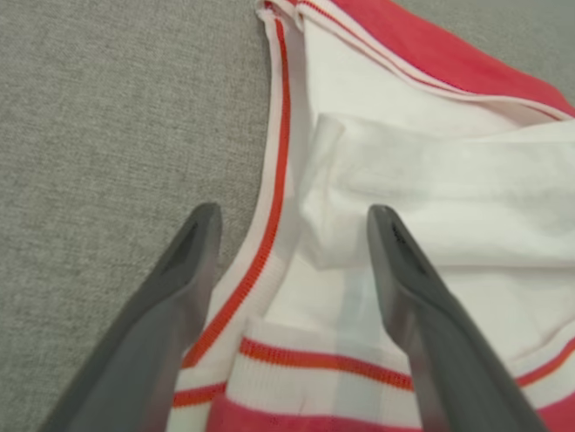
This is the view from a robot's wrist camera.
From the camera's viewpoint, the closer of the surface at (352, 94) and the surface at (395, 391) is the surface at (395, 391).
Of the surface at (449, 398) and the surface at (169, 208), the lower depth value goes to the surface at (449, 398).
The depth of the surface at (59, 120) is 0.128 m.
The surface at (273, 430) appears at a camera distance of 0.098 m.
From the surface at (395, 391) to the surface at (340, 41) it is 0.109 m.
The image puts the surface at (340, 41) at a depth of 0.141 m.
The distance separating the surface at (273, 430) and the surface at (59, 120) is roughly 0.107 m.
